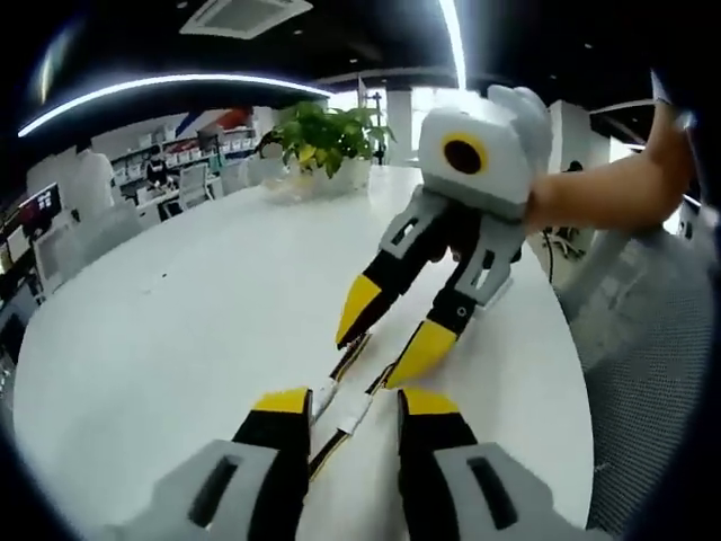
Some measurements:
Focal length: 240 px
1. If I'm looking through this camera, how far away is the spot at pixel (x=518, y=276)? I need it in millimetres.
Its depth is about 293 millimetres.
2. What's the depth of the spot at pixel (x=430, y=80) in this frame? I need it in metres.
Roughly 3.822 metres.
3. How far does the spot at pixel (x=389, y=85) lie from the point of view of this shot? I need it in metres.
Its depth is about 4.263 metres.
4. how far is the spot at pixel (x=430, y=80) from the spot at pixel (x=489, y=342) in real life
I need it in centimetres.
Straight line: 606.1 centimetres.
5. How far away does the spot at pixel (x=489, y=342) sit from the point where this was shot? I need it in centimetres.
I'd say 19.4 centimetres.
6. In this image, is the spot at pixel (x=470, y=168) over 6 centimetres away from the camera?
yep
